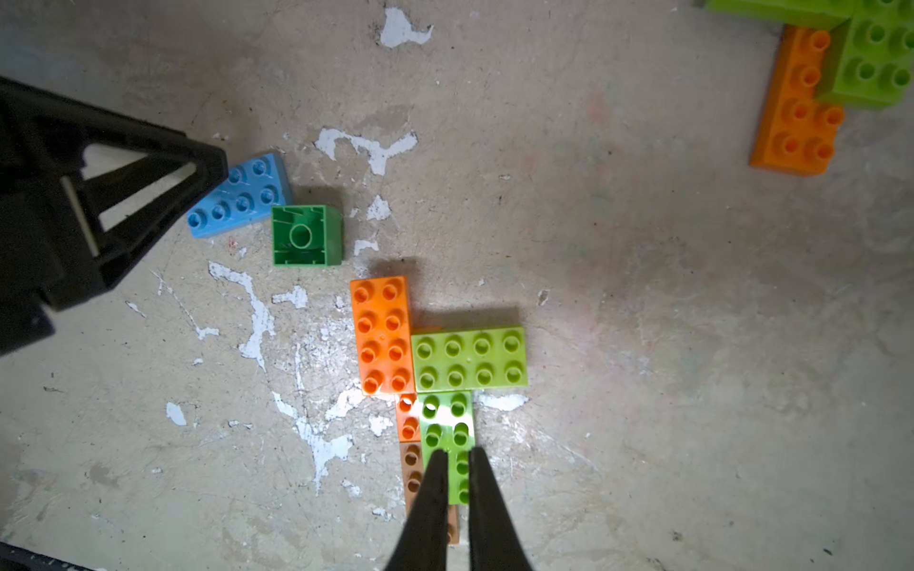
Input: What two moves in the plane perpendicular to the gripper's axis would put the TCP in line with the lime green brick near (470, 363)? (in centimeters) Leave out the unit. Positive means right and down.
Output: 0.7, 3.0
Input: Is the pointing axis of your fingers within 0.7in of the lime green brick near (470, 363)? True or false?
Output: false
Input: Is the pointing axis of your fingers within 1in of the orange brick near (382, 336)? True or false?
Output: false
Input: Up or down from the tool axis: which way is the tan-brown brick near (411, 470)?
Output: down
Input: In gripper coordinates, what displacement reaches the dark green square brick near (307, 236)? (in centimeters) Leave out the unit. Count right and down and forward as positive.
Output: -8.7, -2.8, 11.5
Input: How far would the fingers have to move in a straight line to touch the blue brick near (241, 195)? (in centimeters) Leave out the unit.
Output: 18.6
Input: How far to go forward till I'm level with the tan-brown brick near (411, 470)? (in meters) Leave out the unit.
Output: 0.067
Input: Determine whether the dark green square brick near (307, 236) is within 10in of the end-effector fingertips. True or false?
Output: true
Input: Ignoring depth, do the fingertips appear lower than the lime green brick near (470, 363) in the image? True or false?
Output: true
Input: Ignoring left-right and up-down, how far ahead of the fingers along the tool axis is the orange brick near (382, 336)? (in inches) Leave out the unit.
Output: 3.5
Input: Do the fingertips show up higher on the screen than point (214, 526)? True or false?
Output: true
